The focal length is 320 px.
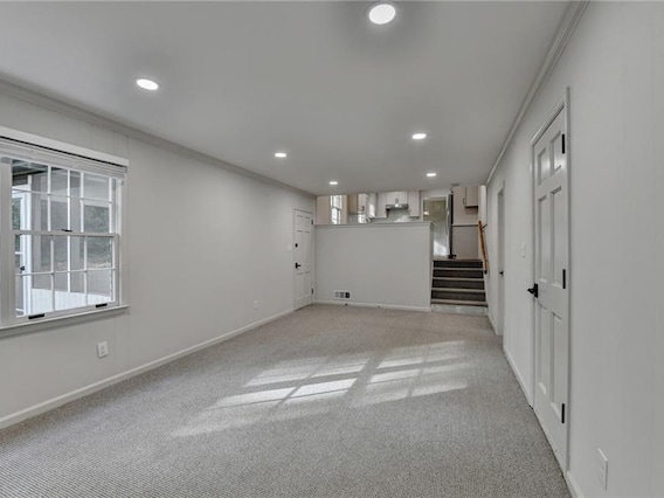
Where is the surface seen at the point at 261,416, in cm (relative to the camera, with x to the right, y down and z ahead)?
(-53, 125, 239)

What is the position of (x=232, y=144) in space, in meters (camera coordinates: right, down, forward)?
(-1.12, -1.17, 3.59)

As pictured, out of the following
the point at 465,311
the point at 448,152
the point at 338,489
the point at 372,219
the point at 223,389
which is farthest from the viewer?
the point at 372,219

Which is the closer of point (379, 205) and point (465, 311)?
point (465, 311)

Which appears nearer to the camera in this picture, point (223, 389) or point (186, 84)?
point (186, 84)

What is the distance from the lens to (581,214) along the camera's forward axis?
1.57 m

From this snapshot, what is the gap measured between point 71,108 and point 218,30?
175cm

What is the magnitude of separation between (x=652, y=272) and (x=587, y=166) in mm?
688

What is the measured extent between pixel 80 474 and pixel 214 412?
84 centimetres

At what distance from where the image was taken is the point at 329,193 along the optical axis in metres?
6.78

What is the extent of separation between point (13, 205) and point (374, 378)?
3.25 m

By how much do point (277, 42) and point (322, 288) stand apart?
5.69 metres

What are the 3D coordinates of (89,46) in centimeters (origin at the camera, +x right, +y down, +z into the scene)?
(-140, -117, 184)

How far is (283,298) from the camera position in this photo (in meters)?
5.88

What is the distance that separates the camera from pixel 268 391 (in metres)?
2.82

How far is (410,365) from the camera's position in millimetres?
3454

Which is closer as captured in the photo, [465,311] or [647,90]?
[647,90]

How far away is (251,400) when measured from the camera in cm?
265

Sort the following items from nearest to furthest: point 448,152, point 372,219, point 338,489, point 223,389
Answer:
point 338,489
point 223,389
point 448,152
point 372,219

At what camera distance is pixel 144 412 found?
2.44m

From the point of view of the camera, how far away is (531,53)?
1.93 metres

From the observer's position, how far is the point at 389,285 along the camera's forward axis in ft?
21.9

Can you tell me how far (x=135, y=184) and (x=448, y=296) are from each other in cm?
595
